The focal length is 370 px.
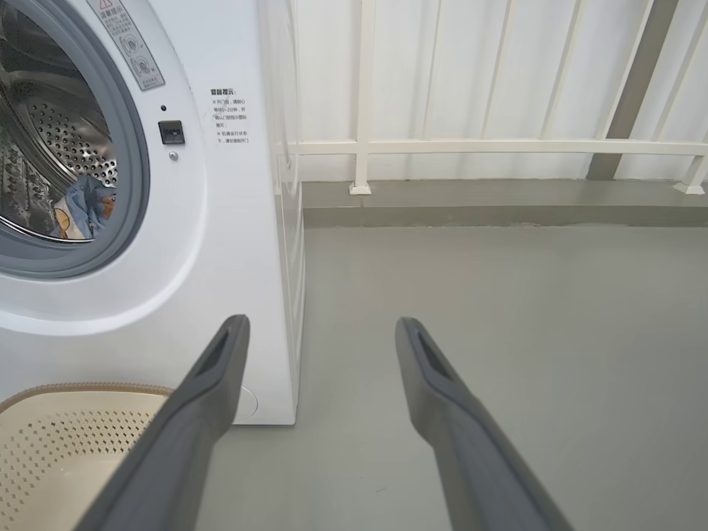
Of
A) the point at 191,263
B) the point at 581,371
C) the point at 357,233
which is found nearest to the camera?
the point at 191,263

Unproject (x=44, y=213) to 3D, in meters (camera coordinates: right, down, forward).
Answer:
(-0.477, -0.081, 0.510)

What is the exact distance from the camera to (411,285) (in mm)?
893

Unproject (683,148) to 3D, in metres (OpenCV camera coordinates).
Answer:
(1.013, -0.362, 1.205)

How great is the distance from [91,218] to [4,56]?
34.4 cm

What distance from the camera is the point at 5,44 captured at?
0.50m

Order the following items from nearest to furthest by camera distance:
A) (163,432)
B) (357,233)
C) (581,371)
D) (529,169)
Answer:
(163,432) < (581,371) < (357,233) < (529,169)

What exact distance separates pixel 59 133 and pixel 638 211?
57.99 inches

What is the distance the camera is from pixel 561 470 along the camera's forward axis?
530mm

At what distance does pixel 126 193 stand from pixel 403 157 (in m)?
0.97

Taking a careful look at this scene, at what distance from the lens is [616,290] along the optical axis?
2.957 ft

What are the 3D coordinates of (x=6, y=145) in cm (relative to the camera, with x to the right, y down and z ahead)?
(-58.3, -20.3, 54.0)

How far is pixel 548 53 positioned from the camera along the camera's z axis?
1069 mm

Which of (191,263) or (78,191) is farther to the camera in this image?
(78,191)

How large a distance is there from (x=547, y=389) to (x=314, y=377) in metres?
0.39

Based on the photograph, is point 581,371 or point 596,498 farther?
point 581,371

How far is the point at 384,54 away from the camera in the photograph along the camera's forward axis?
102.1cm

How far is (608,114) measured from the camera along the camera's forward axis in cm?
117.9

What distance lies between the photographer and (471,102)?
3.652ft

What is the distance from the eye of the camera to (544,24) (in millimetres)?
1029

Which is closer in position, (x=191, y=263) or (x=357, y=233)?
(x=191, y=263)

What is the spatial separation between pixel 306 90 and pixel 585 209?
882 mm

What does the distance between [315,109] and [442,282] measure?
0.61 metres
